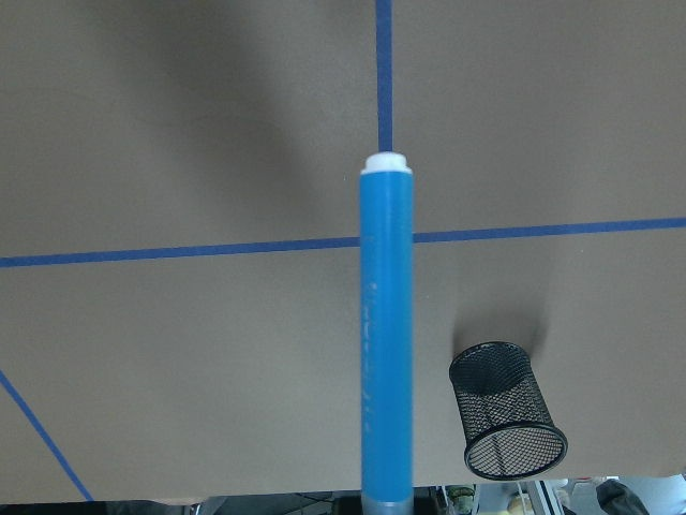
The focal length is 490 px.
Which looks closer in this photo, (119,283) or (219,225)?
(219,225)

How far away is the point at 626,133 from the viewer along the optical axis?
356 millimetres

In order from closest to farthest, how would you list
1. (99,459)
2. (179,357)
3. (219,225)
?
(219,225), (179,357), (99,459)

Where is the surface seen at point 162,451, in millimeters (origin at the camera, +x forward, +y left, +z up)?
(599, 219, -237)

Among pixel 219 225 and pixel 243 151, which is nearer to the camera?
pixel 243 151

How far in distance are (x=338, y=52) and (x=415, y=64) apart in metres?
0.052

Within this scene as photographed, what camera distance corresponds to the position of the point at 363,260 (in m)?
0.122

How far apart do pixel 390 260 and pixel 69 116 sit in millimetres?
322

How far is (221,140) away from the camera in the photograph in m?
0.357

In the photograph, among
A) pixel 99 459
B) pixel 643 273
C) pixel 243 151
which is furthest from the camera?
pixel 99 459

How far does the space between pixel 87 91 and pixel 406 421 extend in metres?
0.323

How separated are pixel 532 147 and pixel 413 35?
121 mm

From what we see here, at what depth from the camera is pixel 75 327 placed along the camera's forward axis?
47.1 centimetres

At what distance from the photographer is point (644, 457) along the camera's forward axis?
614mm

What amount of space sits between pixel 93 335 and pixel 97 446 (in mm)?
199

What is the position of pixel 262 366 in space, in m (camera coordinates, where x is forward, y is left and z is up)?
(0.507, 0.083, -0.113)

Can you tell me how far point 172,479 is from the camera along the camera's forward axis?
0.639 meters

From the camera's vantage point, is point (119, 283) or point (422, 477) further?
point (422, 477)

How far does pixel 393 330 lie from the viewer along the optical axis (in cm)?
11.9

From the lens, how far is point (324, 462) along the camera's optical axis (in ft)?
2.021

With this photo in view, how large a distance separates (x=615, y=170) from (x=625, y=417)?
0.335 metres

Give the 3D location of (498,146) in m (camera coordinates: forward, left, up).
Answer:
(0.362, -0.114, 0.080)

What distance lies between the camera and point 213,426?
56.9 cm
